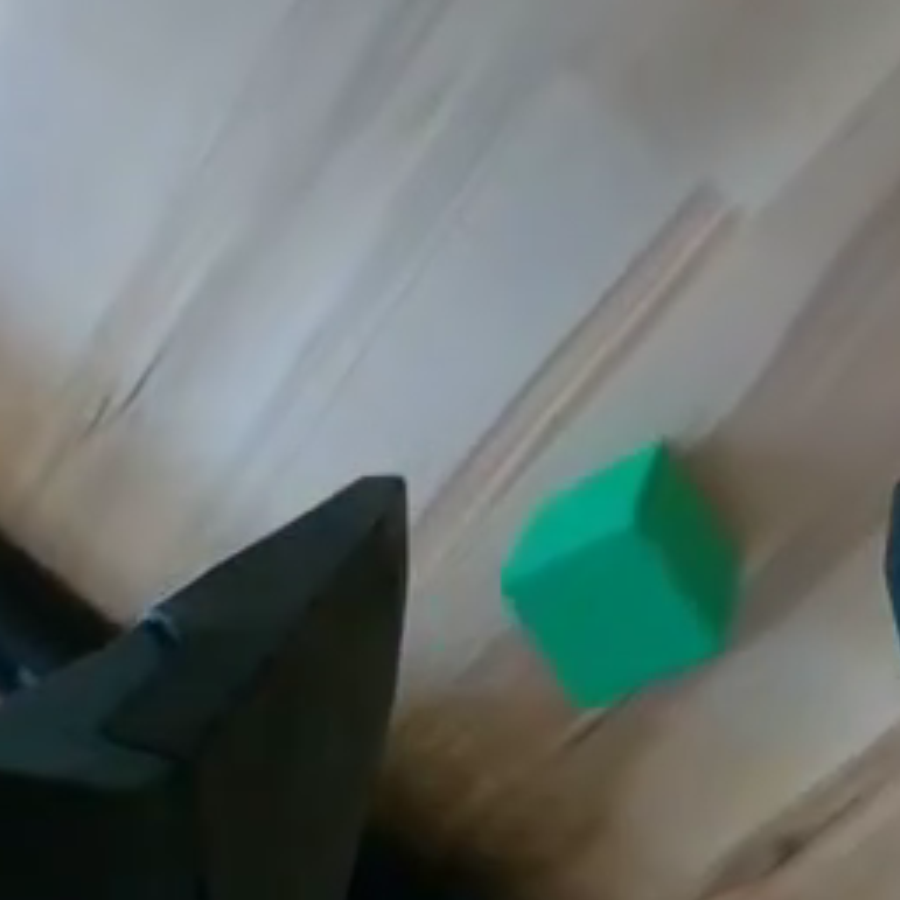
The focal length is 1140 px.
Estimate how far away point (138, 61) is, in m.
0.220
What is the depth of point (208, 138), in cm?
22.2
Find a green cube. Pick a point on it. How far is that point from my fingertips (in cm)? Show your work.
Where the fingertips would meet: at (669, 539), depth ≈ 11.0 cm
Green cube: at (621, 572), depth ≈ 19.5 cm
Forward = object depth - fingertip depth = 19.5 - 11.0 = 8.5 cm
Right of the fingertips ≈ 0.0 cm
Down from the fingertips ≈ 2.1 cm
Distance = √(forward² + right² + down²) = √(8.5² + 0.0² + 2.1²) = 8.8 cm
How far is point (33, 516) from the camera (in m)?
0.269
